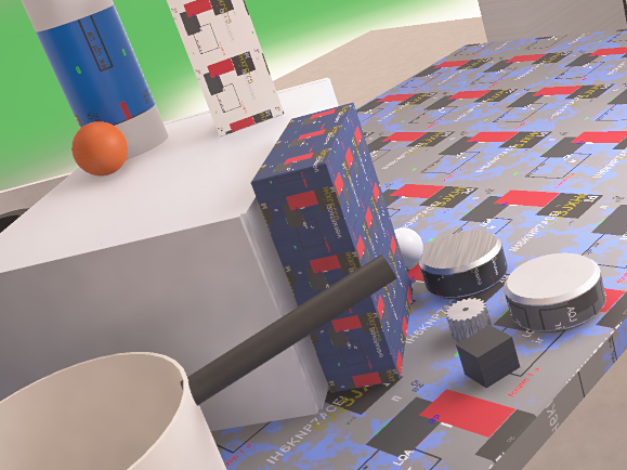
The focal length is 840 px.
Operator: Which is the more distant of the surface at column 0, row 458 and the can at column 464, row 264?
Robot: the can at column 464, row 264
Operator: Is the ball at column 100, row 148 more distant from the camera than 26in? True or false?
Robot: true
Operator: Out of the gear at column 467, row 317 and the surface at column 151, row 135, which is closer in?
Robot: the gear at column 467, row 317
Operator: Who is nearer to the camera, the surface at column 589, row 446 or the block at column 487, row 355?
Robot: the block at column 487, row 355
